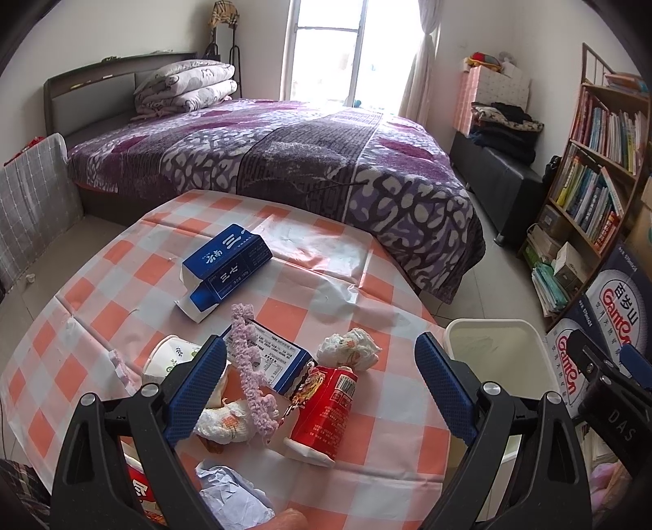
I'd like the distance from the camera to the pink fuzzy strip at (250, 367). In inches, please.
Somewhere near 8.9in.

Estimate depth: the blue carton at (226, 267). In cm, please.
Somewhere near 31.0cm.

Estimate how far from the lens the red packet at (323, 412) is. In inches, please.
Close to 7.4in.

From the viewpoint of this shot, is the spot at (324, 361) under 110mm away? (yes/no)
No

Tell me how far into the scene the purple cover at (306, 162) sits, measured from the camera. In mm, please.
Close to 504mm.

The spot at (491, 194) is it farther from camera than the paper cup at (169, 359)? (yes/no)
Yes

